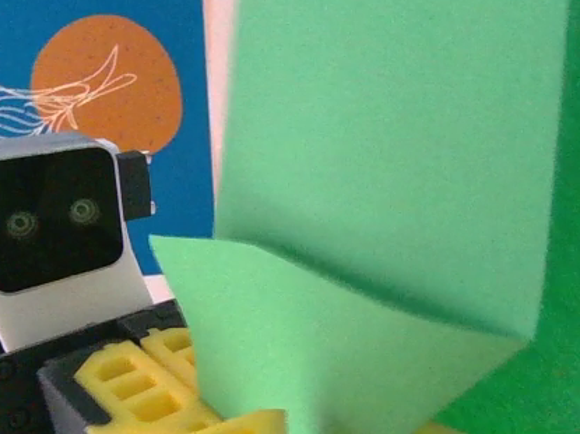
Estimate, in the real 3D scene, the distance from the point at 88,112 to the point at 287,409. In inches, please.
It's about 23.4 inches.
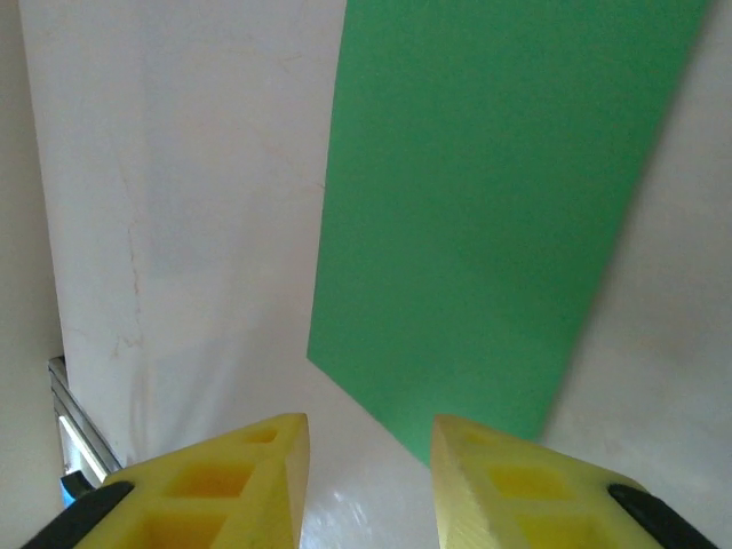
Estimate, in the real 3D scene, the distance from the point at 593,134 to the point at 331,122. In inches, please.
It's about 3.5 inches.
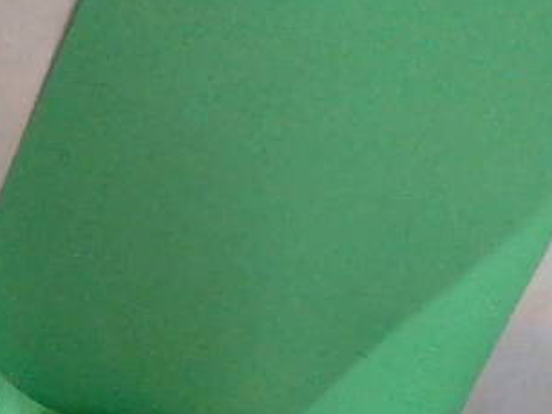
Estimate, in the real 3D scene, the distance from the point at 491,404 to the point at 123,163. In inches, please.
It's about 4.2 inches.
